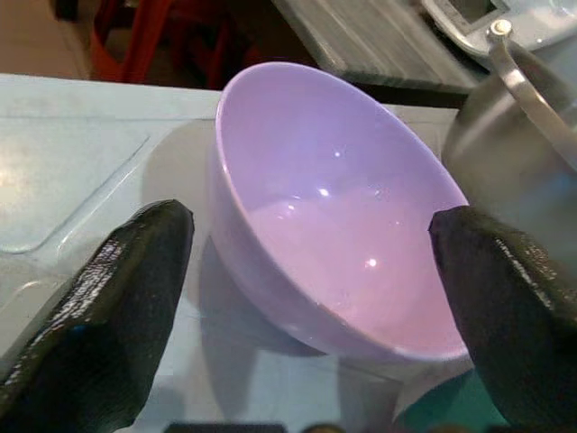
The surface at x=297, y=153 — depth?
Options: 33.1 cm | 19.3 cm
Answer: 19.3 cm
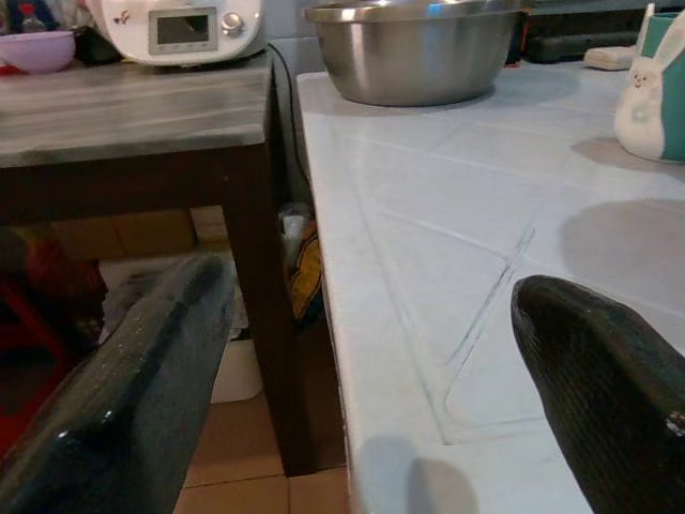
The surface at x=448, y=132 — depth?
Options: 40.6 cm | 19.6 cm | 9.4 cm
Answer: 40.6 cm
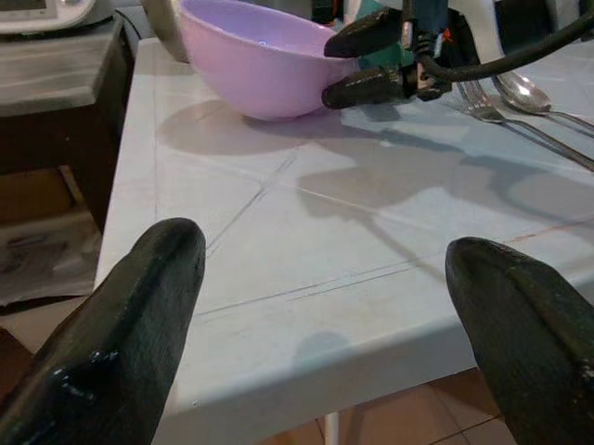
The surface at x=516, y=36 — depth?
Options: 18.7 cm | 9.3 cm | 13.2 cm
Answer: 18.7 cm
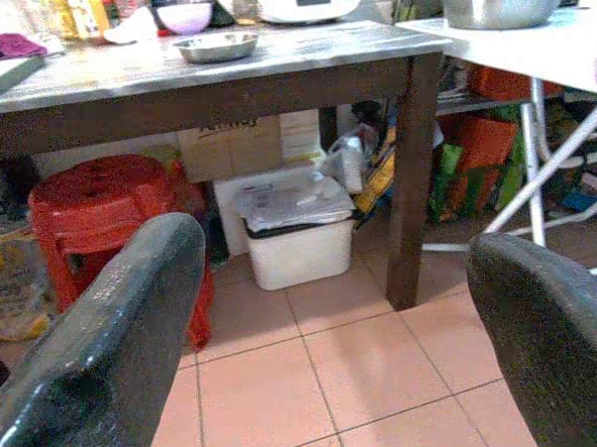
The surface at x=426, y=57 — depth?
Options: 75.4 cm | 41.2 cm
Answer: 75.4 cm
